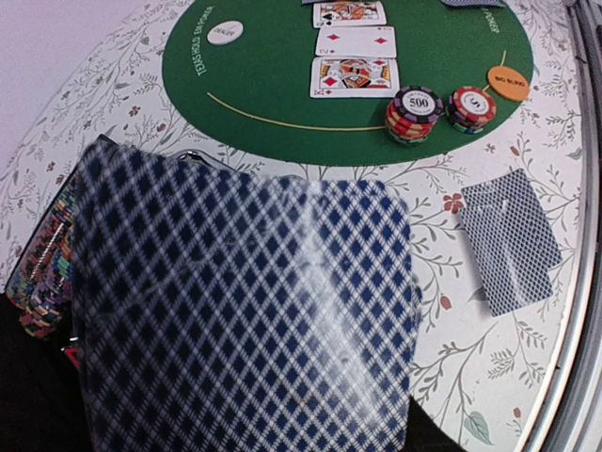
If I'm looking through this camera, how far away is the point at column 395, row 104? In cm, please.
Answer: 23.4 cm
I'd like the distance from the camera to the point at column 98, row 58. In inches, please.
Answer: 16.0 in
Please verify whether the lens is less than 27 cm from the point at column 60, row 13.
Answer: no
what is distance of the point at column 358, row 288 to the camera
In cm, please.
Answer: 6.0 cm
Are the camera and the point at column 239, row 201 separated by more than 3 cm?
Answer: yes
